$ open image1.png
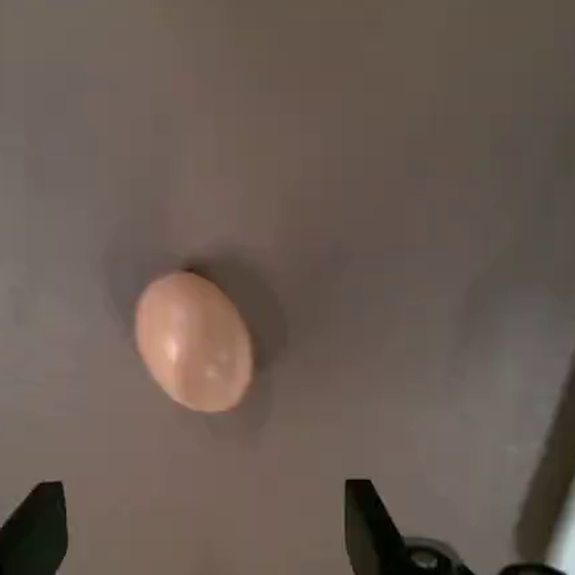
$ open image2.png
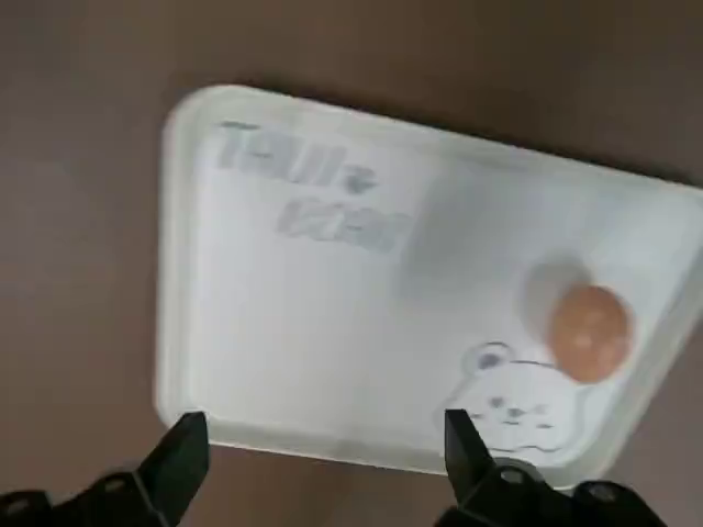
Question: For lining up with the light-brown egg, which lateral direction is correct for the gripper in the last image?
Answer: right

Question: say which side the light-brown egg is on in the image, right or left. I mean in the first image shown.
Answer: left

